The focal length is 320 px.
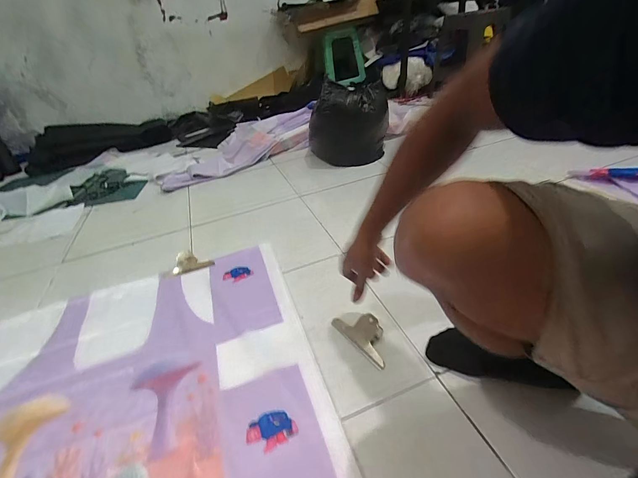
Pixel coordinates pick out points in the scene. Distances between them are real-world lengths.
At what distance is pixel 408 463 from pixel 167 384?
43.5cm

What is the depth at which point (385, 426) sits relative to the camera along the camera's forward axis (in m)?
0.49

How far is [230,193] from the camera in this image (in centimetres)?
116.6

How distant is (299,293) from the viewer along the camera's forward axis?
76.0 centimetres

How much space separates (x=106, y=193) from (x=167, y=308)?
960mm

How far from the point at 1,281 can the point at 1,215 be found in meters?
0.57

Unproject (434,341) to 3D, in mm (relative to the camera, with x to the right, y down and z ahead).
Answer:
(220, 196, 608)

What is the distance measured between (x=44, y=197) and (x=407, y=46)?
7.864 ft

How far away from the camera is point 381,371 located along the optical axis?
0.58 metres

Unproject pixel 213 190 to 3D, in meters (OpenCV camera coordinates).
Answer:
(-0.386, -0.176, 1.167)

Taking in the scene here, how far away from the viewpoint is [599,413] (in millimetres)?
461

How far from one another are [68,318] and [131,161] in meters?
1.15

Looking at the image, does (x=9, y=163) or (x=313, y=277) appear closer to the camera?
(x=313, y=277)

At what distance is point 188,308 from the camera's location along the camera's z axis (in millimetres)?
756

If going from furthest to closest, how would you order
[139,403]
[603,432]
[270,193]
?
[270,193]
[139,403]
[603,432]

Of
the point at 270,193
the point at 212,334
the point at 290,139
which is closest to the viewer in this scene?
the point at 212,334

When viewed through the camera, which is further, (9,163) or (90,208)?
(9,163)

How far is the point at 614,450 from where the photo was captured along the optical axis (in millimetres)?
424

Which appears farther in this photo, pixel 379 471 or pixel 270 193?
pixel 270 193

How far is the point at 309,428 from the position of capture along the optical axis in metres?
0.51

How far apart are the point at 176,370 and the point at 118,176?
4.010 feet

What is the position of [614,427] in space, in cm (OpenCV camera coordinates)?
(41.0, 26.2, 44.3)

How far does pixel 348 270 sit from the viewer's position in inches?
23.80
